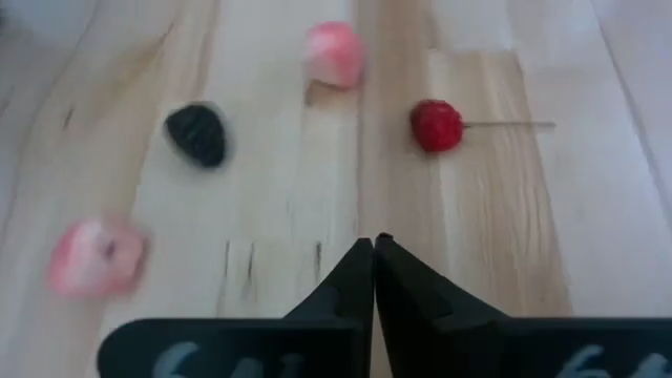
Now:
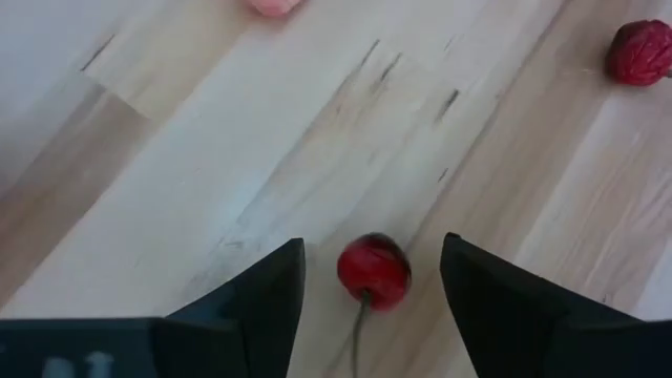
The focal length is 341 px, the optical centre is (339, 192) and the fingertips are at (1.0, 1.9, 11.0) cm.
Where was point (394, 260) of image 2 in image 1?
out of view
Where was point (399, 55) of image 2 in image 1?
[253, 244]
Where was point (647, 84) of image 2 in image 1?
[457, 142]
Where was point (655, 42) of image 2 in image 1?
[437, 116]
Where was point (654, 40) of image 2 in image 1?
[436, 115]
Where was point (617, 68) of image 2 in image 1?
[428, 144]
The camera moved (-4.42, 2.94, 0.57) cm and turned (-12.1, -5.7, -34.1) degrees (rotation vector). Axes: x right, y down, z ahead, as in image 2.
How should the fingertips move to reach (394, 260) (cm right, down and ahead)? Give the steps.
Same point in image 1: out of view, so can't triangulate
Depth ≈ 11.5 cm
Right of the camera = (x - centre x) * depth / focal length = (394 - 339) * 11.5 / 341 = 1.9 cm
Down from the camera = (y - centre y) * depth / focal length = (260 - 192) * 11.5 / 341 = 2.3 cm
From the fingertips = (right, down, depth) - fingertips = (1.9, 2.3, 11.5) - (1.0, 1.9, 11.0) = (0.9, 0.4, 0.5) cm
Between the fingers? yes
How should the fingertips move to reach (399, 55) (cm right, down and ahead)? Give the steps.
Same point in image 1: (253, 244)
Lens distortion: small
Corrected for the turn = (253, 244) rotated by (12.1, 5.7, 34.1) degrees = (293, 129)
Shift in x = 293 - 399 = -106 px
Pixels from centre = 293 - 339 = -46 px
Depth = (focal length * move right - pixels from centre * move ahead) / shift = (341 * (-4.42) - (-46) * 0.57) / (-106) = (-1507.22 - (-26.22)) / (-106) = -1481 / (-106) = 14.0 cm
Right of the camera = (x - centre x) * depth / focal length = (399 - 339) * 14.0 / 341 = 2.5 cm
Down from the camera = (y - centre y) * depth / focal length = (55 - 192) * 14.0 / 341 = -5.6 cm
From the fingertips = (right, down, depth) - fingertips = (2.5, -5.6, 14.0) - (1.0, 1.9, 11.0) = (1.5, -7.5, 3.0) cm
Between the fingers? no
